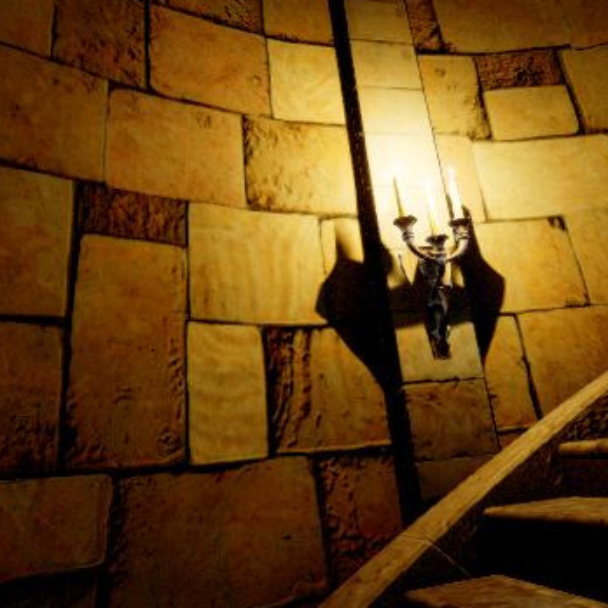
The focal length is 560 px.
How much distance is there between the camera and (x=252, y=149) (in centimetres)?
317

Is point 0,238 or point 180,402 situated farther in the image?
point 180,402

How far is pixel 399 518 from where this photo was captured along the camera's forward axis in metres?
2.89

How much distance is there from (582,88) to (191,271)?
9.93ft

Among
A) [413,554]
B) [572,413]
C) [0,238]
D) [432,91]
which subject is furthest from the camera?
[432,91]

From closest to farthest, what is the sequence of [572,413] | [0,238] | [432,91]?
1. [0,238]
2. [572,413]
3. [432,91]

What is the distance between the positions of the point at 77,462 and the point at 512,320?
2393 mm

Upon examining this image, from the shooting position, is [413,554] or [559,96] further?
[559,96]

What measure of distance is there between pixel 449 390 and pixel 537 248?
45.4 inches

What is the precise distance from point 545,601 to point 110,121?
2.73 meters

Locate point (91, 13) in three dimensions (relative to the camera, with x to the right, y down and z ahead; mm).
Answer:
(-1151, -1577, 2842)

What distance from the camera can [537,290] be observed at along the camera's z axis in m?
3.39

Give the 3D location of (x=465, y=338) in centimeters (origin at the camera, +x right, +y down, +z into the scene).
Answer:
(88, 17, 309)

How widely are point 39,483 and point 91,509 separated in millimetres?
230

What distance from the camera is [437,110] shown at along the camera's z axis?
3.65m

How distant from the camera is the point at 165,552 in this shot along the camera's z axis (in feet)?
7.97

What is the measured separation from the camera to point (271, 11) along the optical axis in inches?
139

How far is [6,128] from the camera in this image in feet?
7.93

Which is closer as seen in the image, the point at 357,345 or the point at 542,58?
the point at 357,345

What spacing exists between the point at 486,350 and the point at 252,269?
141 cm

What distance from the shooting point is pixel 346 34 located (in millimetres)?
3539

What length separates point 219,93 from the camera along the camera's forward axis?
318 centimetres

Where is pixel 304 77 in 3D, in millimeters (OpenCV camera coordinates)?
(5, -1483, 3477)
